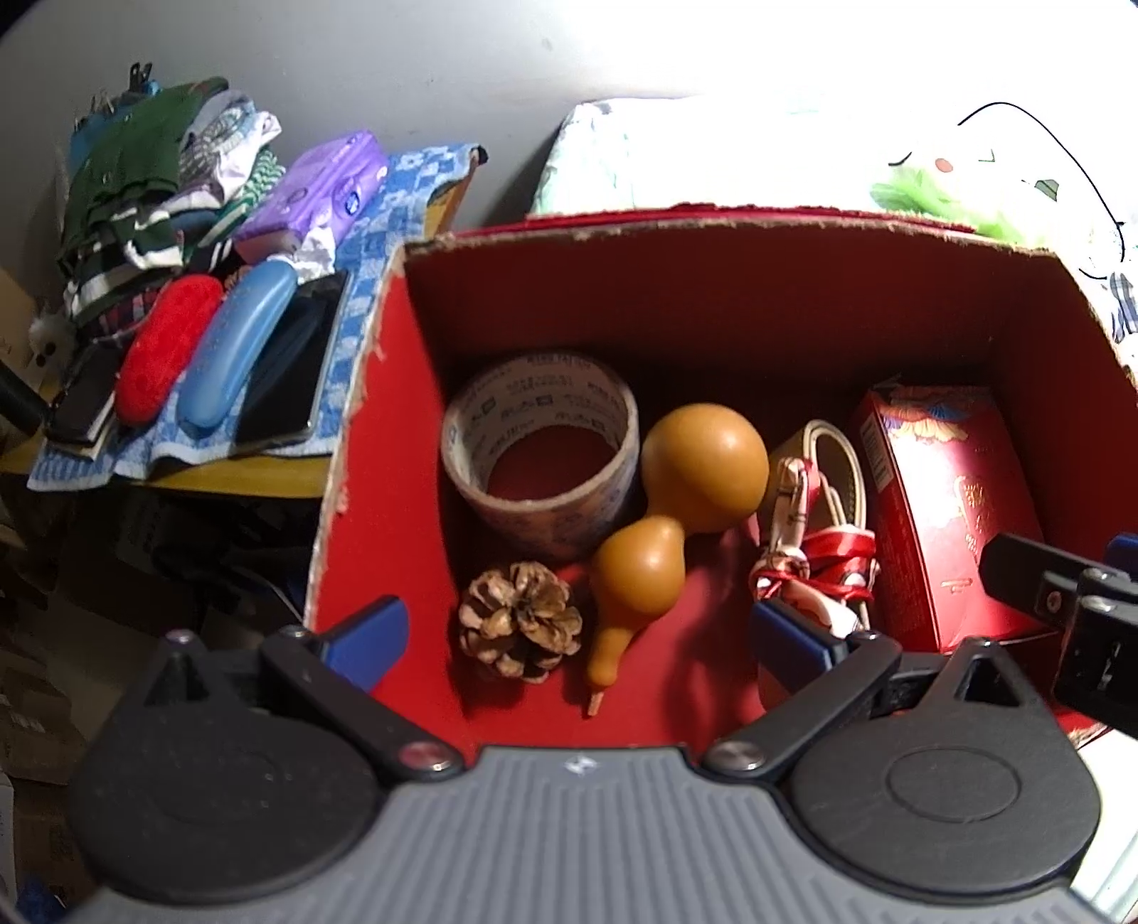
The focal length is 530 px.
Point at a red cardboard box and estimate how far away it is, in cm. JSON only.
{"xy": [946, 482], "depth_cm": 19.8}
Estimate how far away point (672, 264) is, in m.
0.187
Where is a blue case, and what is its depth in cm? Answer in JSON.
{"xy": [235, 338], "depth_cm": 33.1}
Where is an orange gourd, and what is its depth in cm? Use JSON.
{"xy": [705, 466], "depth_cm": 20.6}
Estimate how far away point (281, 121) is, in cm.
50.3
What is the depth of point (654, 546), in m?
0.209
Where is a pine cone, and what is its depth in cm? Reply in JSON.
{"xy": [519, 623], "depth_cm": 19.4}
